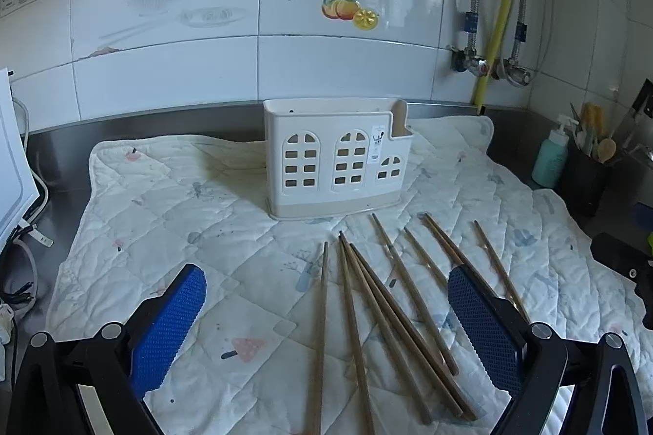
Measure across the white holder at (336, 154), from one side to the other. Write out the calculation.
Actual span ≈ 15.5 cm
Edges: (337, 98), (342, 214)
Span in the image = sqrt((342 - 337)^2 + (214 - 98)^2) = 116 px
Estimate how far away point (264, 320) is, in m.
0.251
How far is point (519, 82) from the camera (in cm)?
50.7
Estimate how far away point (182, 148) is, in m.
0.436
